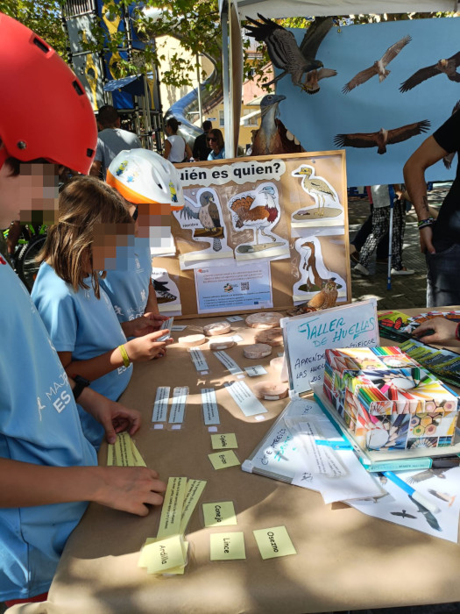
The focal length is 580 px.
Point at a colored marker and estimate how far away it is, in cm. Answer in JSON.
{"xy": [412, 492], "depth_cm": 107.1}
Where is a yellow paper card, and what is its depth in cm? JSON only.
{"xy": [173, 507], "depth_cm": 107.6}
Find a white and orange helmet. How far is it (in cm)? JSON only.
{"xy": [145, 178], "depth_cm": 165.2}
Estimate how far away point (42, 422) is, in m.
1.07
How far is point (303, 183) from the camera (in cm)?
189.1
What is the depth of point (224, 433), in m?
1.25
